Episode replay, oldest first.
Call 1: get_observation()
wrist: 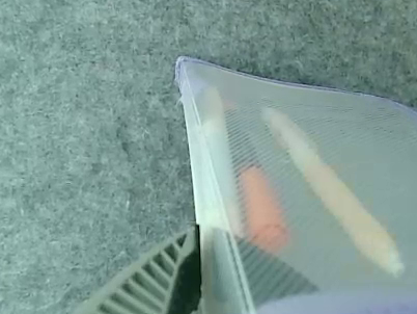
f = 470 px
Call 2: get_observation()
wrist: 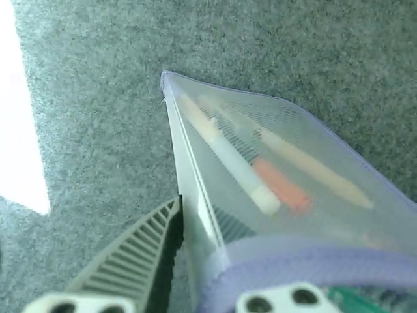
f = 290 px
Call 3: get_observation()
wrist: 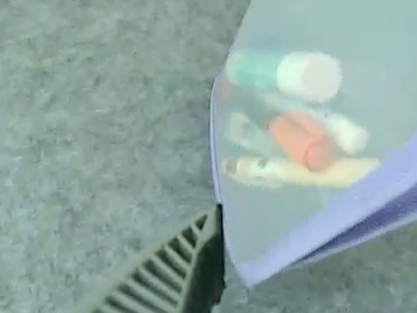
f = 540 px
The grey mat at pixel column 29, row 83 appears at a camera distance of 34.3 cm.
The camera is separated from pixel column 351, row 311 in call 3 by 28.1 cm.
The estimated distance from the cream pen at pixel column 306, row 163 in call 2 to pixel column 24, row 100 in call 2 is 22.6 cm.
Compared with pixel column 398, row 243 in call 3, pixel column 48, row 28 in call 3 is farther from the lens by 6.5 cm.
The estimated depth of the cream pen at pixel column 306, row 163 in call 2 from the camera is 21.5 cm.
